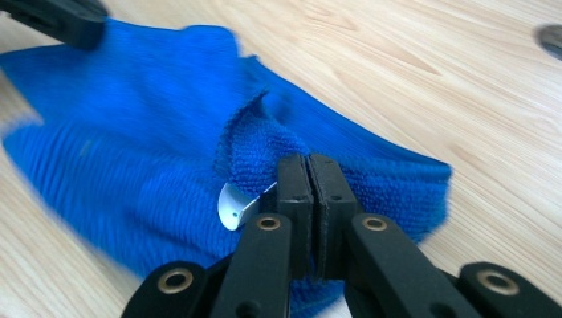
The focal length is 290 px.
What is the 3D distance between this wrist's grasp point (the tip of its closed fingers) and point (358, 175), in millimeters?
32

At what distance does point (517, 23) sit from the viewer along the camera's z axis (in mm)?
241

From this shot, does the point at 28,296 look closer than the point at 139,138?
Yes

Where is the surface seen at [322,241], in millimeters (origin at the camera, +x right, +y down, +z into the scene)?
(12, 22, 79)

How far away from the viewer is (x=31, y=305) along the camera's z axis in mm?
130

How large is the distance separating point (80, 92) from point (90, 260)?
105mm

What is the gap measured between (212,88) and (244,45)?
5.5 cm

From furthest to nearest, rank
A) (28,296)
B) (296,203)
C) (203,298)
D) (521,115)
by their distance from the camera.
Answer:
(521,115) > (28,296) > (296,203) > (203,298)

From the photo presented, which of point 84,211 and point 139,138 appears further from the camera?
point 139,138

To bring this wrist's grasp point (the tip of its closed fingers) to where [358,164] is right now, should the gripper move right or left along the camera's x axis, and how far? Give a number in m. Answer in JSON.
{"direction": "right", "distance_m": 0.028}

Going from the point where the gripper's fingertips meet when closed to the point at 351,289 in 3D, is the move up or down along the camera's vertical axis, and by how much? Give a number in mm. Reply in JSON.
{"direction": "down", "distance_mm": 25}

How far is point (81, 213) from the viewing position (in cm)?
14.0

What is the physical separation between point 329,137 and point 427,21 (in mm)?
153

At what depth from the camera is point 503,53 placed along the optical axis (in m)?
0.221

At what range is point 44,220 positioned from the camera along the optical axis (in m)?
0.148

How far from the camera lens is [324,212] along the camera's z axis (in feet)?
0.256

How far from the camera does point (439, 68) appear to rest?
21.2 centimetres

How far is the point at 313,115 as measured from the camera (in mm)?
182

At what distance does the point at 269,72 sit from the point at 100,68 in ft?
0.356

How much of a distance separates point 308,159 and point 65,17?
155 millimetres

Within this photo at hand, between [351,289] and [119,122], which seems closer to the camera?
[351,289]

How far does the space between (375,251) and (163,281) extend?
43 mm

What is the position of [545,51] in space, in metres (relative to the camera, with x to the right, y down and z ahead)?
(0.208, -0.085, 0.224)

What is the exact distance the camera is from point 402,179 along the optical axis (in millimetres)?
132

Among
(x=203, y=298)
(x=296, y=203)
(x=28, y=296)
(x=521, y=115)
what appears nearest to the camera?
(x=203, y=298)

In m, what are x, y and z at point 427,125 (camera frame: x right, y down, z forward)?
(0.096, -0.022, 0.186)

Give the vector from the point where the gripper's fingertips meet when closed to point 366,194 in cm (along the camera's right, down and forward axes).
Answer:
(2.8, 0.6, 0.9)
